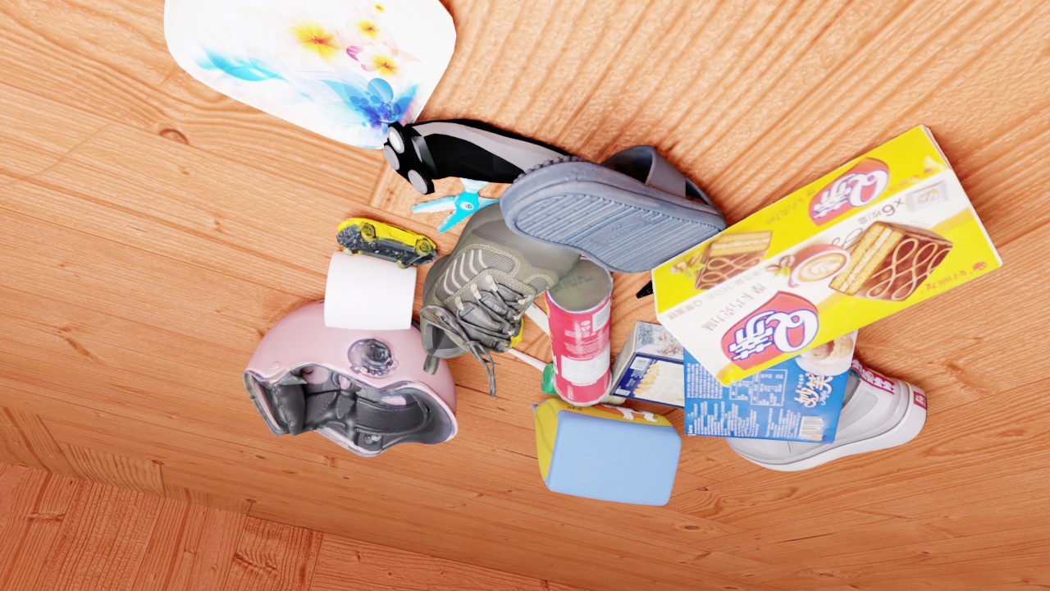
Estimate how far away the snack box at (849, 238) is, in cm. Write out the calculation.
Edges: (679, 342), (964, 192)
Real span across the line of sight ~ 25.3 cm
Apparent span = sqrt((964 - 679)**2 + (342 - 192)**2) = 322 px
Focal length ~ 750 px
Distance from the camera = focal length * real span / apparent span = 750 * 25.3 / 322 = 58.9 cm
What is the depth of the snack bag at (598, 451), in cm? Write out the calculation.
Edges: (536, 443), (678, 462)
Real span across the line of sight ~ 18.9 cm
Apparent span = sqrt((678 - 536)**2 + (462 - 443)**2) = 143 px
Distance from the camera = focal length * real span / apparent span = 750 * 18.9 / 143 = 99.1 cm
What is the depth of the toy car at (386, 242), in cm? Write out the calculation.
Edges: (337, 229), (437, 255)
Real span across the line of sight ~ 10.4 cm
Apparent span = sqrt((437 - 337)**2 + (255 - 229)**2) = 103 px
Distance from the camera = focal length * real span / apparent span = 750 * 10.4 / 103 = 75.7 cm
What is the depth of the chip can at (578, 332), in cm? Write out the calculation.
Edges: (580, 258), (576, 406)
Real span across the line of sight ~ 16.3 cm
Apparent span = sqrt((580 - 576)**2 + (406 - 258)**2) = 148 px
Distance from the camera = focal length * real span / apparent span = 750 * 16.3 / 148 = 82.6 cm
